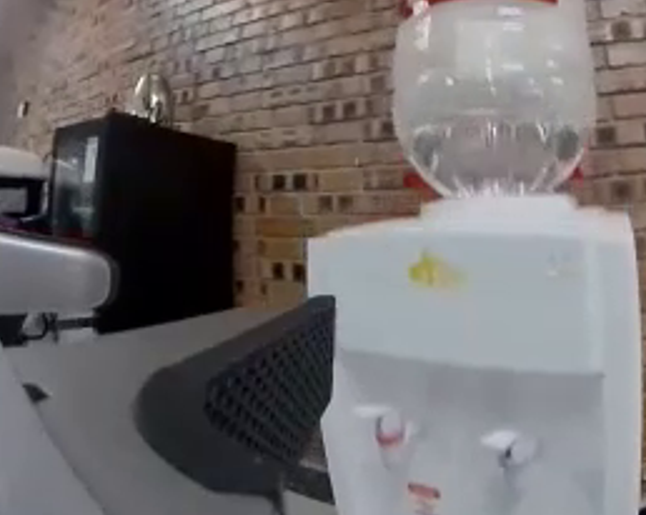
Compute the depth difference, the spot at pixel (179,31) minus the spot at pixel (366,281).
around 1054mm
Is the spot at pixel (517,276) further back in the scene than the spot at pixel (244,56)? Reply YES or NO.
NO
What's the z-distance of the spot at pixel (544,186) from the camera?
around 321mm
